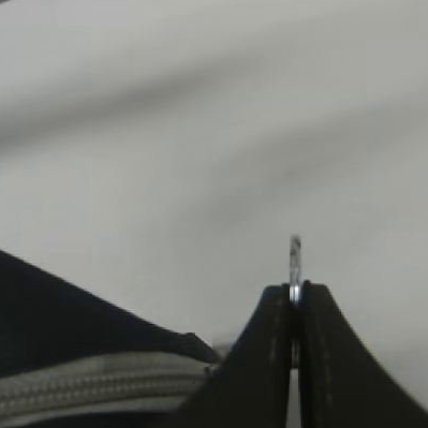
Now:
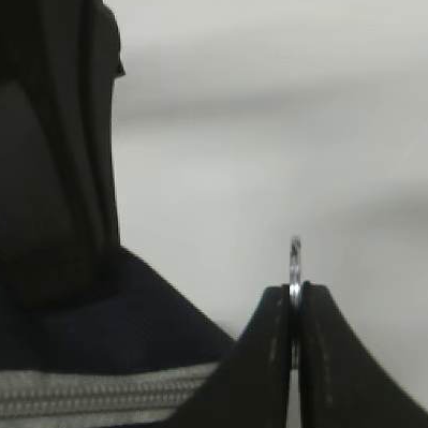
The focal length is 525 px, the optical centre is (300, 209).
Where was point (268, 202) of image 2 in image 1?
[263, 211]
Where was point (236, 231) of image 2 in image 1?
[235, 247]
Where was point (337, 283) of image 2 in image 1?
[346, 280]
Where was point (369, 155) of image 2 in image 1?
[356, 143]
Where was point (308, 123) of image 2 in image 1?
[290, 125]
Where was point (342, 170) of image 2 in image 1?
[332, 164]
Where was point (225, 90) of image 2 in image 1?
[202, 109]
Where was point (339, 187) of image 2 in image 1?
[331, 182]
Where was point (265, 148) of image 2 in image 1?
[251, 158]
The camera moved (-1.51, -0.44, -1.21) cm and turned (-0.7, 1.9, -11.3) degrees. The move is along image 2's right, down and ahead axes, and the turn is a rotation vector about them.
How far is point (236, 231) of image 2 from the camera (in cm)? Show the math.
Same point in image 1: (235, 247)
Lens distortion: small
Without the rotation = (235, 247) rotated by (0.7, -1.9, 11.3) degrees = (212, 226)
Shift in x = 212 - 236 = -24 px
Pixels from centre = 212 - 300 = -88 px
Depth = (focal length * move right - pixels from centre * move ahead) / shift = (525 * (-1.51) - (-88) * (-1.21)) / (-24) = (-792.75 - 106.48) / (-24) = -899.23 / (-24) = 37.5 cm
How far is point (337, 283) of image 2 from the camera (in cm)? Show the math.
Same point in image 1: (346, 280)
Lens distortion: small
Without the rotation = (346, 280) rotated by (0.7, -1.9, 11.3) degrees = (314, 279)
Shift in x = 314 - 337 = -23 px
Pixels from centre = 314 - 300 = 14 px
Depth = (focal length * move right - pixels from centre * move ahead) / shift = (525 * (-1.51) - 14 * (-1.21)) / (-23) = (-792.75 - (-16.94)) / (-23) = -775.81 / (-23) = 33.7 cm
